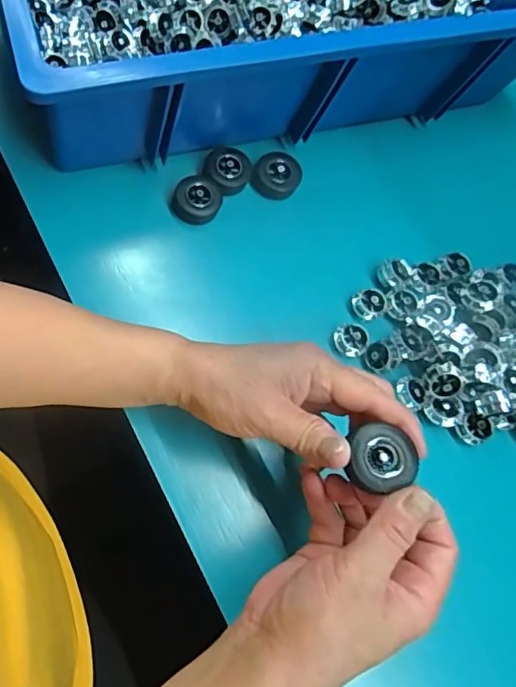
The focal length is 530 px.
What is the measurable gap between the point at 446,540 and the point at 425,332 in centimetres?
16.5

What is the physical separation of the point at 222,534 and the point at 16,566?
0.138 metres

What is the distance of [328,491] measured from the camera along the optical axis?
0.334 m

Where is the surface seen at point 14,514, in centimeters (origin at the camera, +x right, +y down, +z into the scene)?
(-19.2, 13.3, 37.7)

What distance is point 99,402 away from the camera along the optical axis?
33.2 centimetres

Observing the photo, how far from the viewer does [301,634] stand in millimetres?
268

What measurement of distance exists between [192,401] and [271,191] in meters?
0.213

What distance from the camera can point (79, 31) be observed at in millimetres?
396

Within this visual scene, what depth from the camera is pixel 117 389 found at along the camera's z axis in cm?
32.1

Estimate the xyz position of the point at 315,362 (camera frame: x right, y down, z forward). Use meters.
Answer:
(0.025, 0.011, 0.323)

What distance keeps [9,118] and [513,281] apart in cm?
44.1

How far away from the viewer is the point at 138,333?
32.8 centimetres

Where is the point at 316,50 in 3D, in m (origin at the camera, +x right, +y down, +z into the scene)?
(0.029, -0.194, 0.369)

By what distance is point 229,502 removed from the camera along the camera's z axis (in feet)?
1.202

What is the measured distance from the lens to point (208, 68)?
1.098ft

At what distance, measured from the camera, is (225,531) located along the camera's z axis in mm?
356
